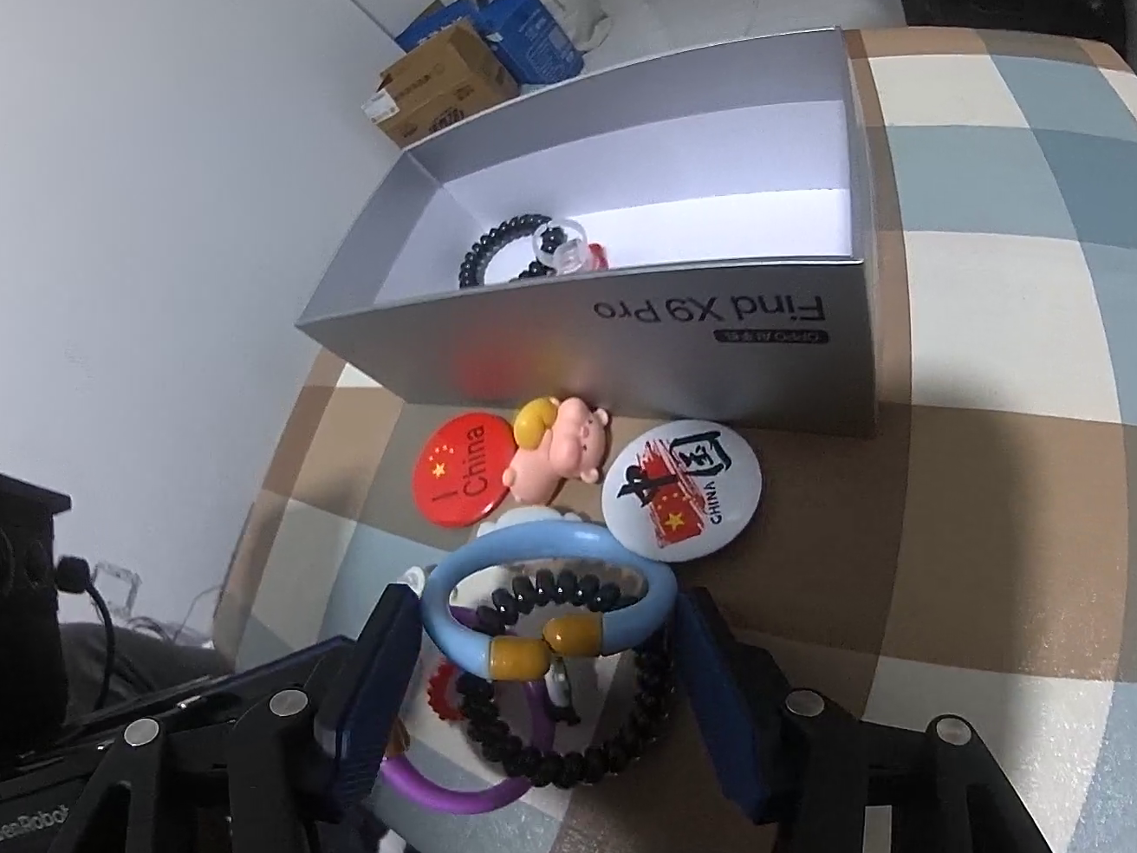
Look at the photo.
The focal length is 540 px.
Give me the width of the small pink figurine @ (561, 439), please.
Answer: That'd be about 0.9 in.
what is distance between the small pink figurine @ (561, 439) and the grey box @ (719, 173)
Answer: That's roughly 4.5 in.
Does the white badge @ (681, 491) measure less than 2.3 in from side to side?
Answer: Yes.
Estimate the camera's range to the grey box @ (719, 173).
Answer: The camera is 6.5 in from the grey box @ (719, 173).
